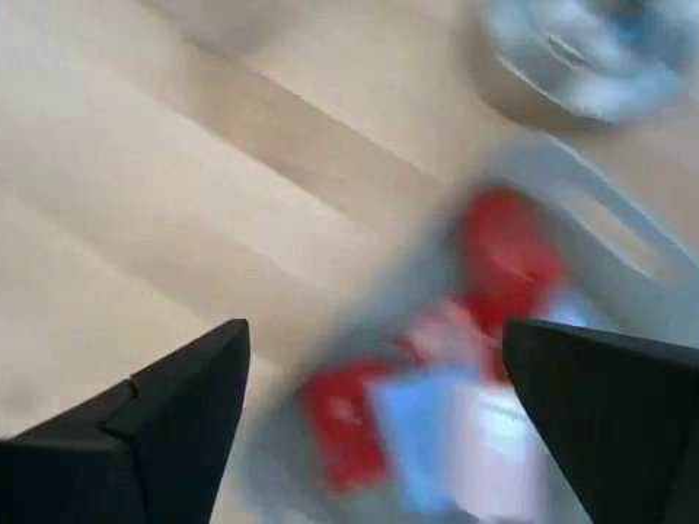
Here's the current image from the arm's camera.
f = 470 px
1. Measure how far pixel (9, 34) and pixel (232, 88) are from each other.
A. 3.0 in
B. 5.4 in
B.
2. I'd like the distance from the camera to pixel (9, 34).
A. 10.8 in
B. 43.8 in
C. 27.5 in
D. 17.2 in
A.
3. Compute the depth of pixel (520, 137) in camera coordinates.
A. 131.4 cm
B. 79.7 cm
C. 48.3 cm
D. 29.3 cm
D.
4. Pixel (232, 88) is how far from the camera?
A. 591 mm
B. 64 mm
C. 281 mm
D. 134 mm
C.
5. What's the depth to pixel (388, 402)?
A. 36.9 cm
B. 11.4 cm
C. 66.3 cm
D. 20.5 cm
D.
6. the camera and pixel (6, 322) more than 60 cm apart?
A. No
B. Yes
A.
